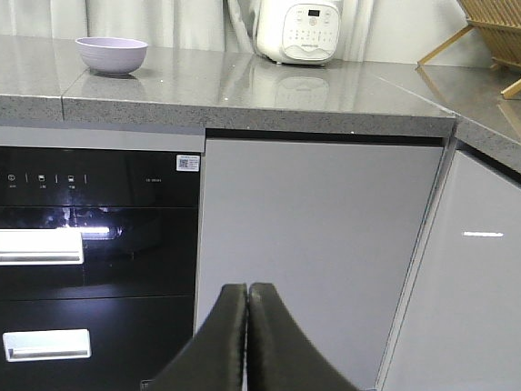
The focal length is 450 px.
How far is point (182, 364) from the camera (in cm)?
7.9
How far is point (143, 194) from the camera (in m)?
0.827
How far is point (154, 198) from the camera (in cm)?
83.4
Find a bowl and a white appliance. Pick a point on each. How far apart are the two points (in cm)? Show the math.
Bowl: pixel (115, 56), depth ≈ 84.2 cm
White appliance: pixel (297, 32), depth ≈ 114.1 cm
Offset across the image ≈ 39.9 cm
Depth offset = 114.1 - 84.2 = 29.9 cm
Total distance = sqrt(offset across the image^2 + depth offset^2) = sqrt(39.9^2 + 29.9^2) = 49.9 cm
